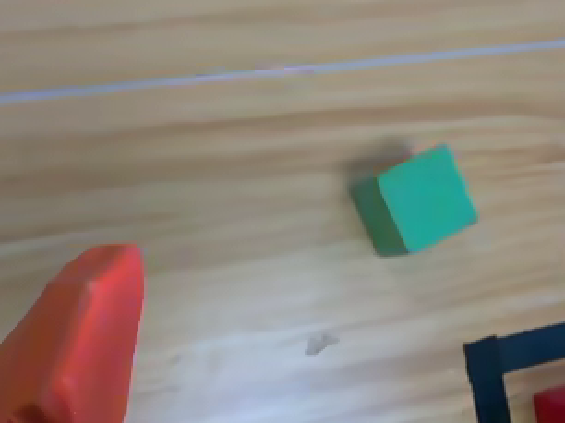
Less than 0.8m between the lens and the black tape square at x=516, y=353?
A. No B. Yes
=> B
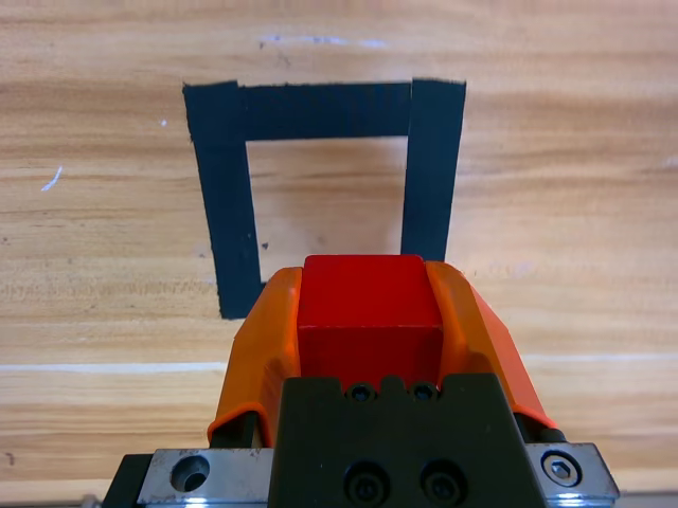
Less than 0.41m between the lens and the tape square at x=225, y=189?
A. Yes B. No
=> A
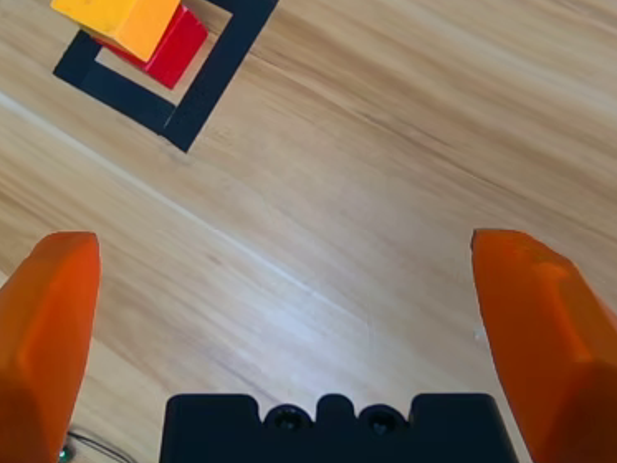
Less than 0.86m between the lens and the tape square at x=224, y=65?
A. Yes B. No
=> A
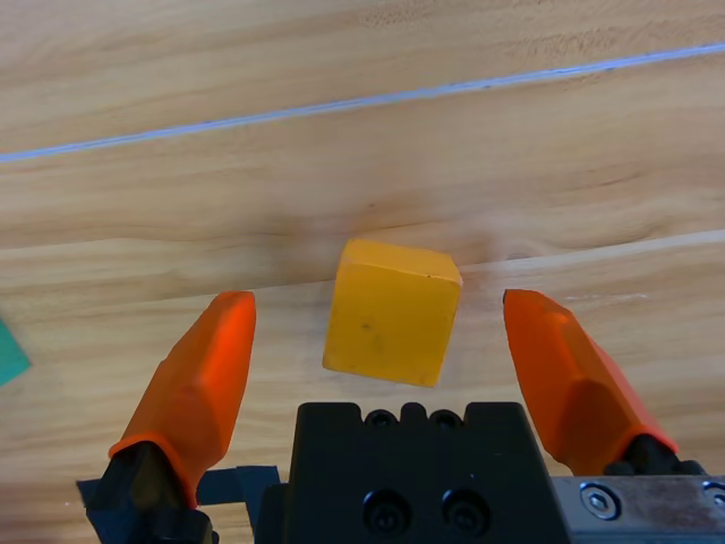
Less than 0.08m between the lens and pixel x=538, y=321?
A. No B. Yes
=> A
